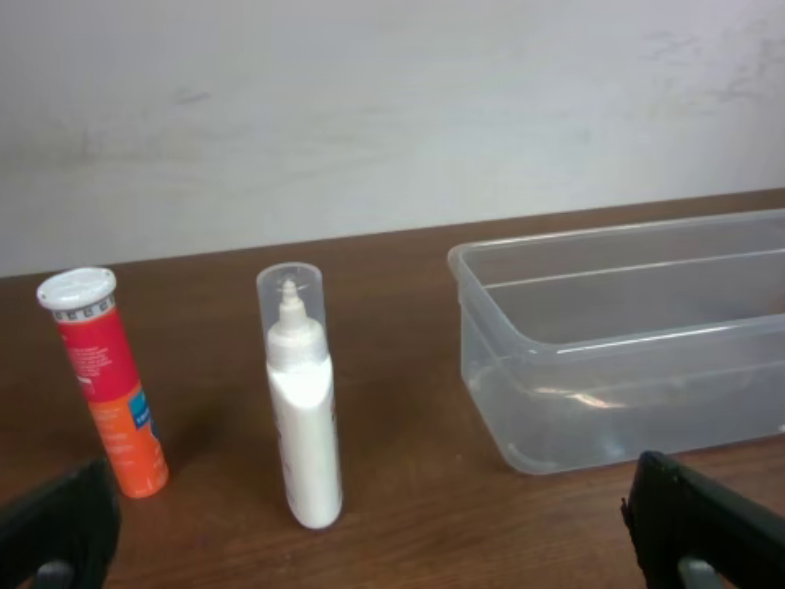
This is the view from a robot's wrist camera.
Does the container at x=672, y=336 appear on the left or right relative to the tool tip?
Right.
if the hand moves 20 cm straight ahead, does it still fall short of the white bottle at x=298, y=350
No
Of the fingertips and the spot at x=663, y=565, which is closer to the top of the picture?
The fingertips.
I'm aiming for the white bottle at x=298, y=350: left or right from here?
left
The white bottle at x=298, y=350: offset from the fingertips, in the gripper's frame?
3.5 cm left, then 5.5 cm down, then 13.3 cm forward.
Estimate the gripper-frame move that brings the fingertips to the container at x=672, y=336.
15.0 cm right, then 6.3 cm down, then 16.0 cm forward.
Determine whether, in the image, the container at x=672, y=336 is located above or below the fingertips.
Above.
